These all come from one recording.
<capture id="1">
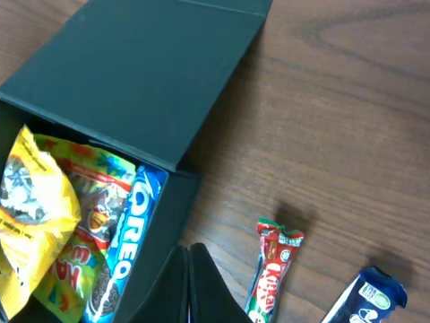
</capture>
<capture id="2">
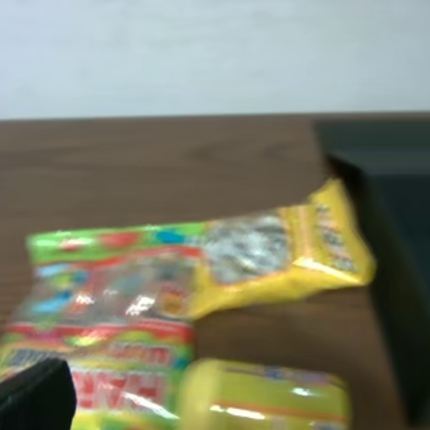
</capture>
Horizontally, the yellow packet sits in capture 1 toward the left.
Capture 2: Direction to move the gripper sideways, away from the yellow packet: left.
